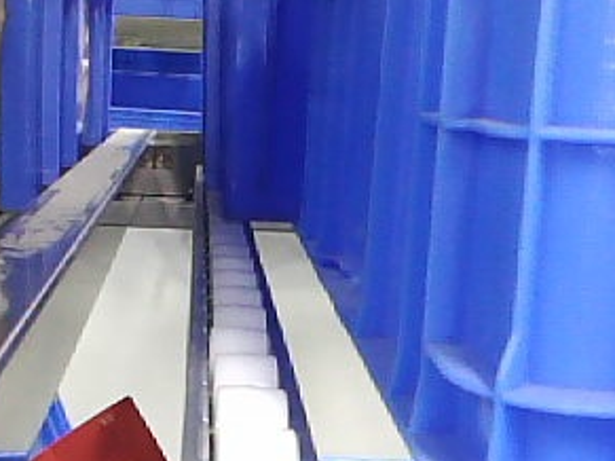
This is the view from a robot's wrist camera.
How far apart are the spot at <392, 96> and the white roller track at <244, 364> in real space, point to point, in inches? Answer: They're about 4.2 in apart.
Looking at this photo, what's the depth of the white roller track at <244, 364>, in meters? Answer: Somewhere near 0.367 m.
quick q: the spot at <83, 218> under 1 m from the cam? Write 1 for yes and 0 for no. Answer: 1
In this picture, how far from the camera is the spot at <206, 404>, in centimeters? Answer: Depth: 32.9 cm.
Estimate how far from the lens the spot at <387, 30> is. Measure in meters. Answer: It's roughly 0.360 m from the lens.
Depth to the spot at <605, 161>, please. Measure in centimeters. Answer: Maybe 21.8 cm.
